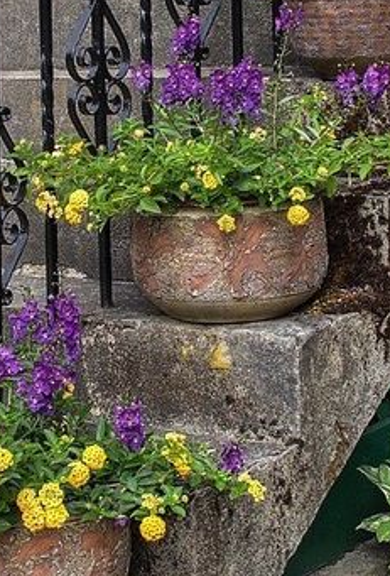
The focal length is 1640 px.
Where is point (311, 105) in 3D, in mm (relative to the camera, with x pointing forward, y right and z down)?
(3260, 232, -363)

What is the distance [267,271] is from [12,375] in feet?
1.77

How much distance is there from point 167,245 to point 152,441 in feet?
1.25

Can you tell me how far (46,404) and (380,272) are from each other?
32.4 inches

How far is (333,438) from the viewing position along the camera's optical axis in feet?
10.5

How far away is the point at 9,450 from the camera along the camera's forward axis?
8.86 feet

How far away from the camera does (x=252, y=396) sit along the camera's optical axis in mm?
3107

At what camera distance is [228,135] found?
10.1 ft

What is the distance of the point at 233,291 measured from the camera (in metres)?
3.07

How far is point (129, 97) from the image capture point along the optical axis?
11.3 ft

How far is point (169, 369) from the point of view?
3.19m

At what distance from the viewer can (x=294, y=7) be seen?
3530mm

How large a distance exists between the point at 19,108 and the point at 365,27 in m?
1.15

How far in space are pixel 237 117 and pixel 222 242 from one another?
0.28 meters

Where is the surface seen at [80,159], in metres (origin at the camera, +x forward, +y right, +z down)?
(3.10, -0.22, -0.24)

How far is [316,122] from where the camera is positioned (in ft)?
10.6

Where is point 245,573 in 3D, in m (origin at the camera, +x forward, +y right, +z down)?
(3.06, 0.09, 0.52)

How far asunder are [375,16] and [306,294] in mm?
686
